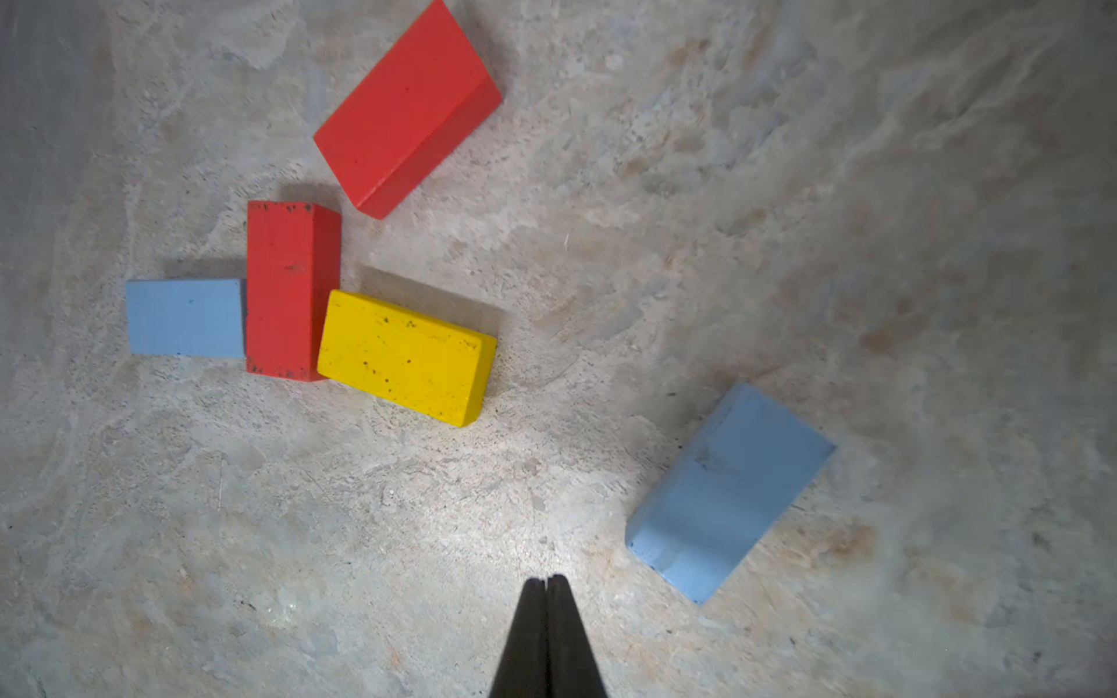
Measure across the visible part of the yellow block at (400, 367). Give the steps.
Physical size ≈ 3.1 cm
Edges: (389, 401), (418, 313)
Size in pixels = √((418 − 389)² + (401 − 313)²) = 93 px
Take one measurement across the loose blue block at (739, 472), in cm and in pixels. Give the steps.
Physical size ≈ 6.0 cm
Edges: (658, 573), (789, 411)
Size in pixels = √((789 − 658)² + (573 − 411)²) = 208 px
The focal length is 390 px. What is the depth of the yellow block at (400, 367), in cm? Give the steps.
Distance = focal length × physical size ÷ size in pixels = 390 × 3.1 ÷ 93 = 13.0 cm
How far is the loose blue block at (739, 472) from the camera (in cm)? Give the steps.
Distance = focal length × physical size ÷ size in pixels = 390 × 6.0 ÷ 208 = 11.2 cm
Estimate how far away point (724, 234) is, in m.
0.123
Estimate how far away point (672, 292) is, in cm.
12.9
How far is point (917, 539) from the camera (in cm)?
11.9
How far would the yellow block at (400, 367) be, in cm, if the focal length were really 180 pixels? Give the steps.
Distance = focal length × physical size ÷ size in pixels = 180 × 3.1 ÷ 93 = 6.0 cm
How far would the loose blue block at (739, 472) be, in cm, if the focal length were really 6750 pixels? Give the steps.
Distance = focal length × physical size ÷ size in pixels = 6750 × 6.0 ÷ 208 = 194.7 cm
